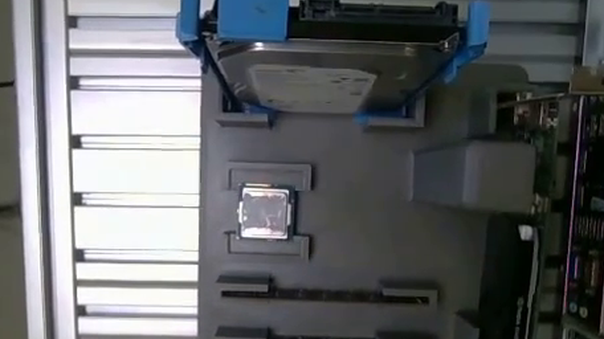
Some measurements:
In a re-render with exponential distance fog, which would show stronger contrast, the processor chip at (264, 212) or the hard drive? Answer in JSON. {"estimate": "the hard drive"}
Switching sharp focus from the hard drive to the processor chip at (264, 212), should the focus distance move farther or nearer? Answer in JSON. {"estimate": "farther"}
